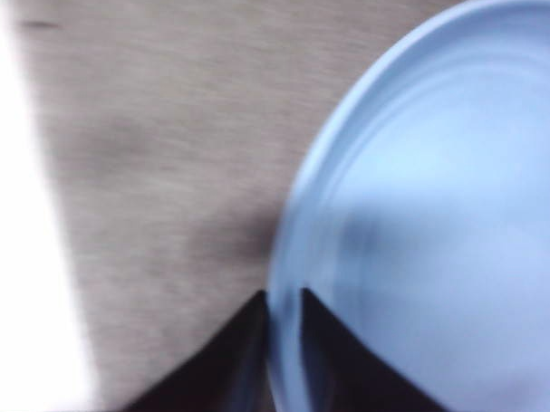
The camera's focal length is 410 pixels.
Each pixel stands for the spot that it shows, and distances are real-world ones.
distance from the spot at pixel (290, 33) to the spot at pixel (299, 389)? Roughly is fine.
0.12 metres

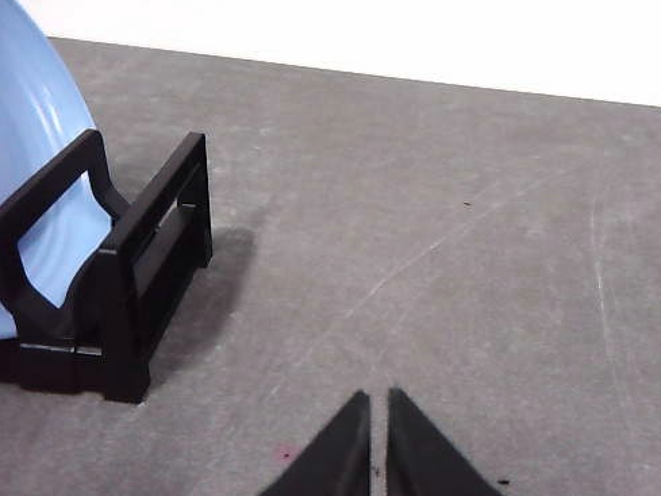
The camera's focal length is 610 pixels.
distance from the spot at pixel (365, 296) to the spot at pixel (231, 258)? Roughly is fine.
0.09 metres

